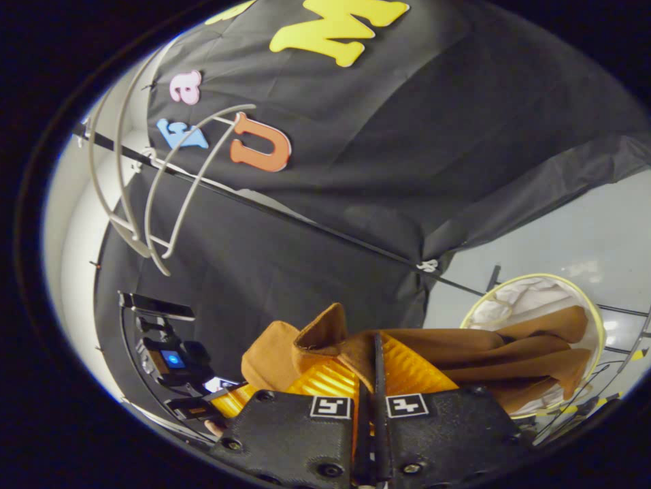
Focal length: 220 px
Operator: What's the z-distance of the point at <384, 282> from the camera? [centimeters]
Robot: It's roughly 119.3 cm from the lens.
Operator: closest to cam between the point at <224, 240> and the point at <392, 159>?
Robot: The point at <392, 159>, it seems.
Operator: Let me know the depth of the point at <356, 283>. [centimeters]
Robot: 113.9 cm.
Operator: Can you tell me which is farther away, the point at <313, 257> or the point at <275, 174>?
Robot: It would be the point at <313, 257>.
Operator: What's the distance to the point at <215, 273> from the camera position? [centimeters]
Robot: 99.6 cm, roughly.
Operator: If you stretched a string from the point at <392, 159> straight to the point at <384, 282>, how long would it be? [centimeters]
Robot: I'd say 78.0 cm.
